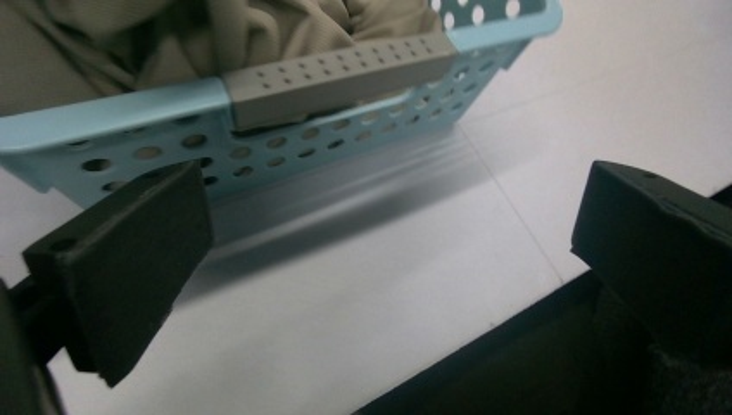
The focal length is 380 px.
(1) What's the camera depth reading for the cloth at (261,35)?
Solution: 113 millimeters from the camera.
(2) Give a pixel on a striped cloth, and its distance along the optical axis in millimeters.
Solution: I'd need a view that shows the striped cloth, and this one doesn't.
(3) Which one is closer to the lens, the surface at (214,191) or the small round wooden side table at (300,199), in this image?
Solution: This image doesn't seem to have a small round wooden side table in it.
